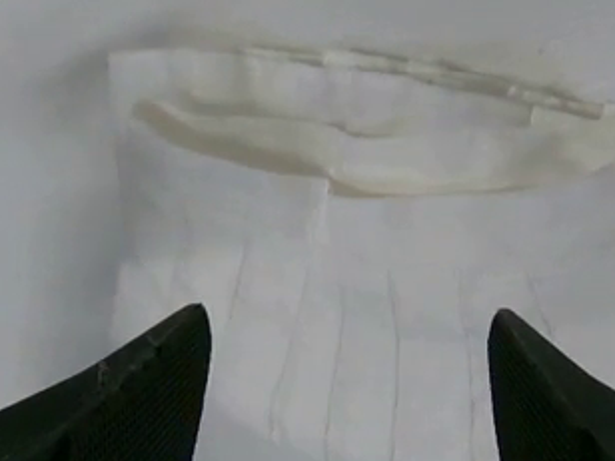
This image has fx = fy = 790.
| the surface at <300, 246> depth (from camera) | 413 millimetres |
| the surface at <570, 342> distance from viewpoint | 316 millimetres |
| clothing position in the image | <480, 272> |
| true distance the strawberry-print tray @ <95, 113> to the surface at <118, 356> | not visible |
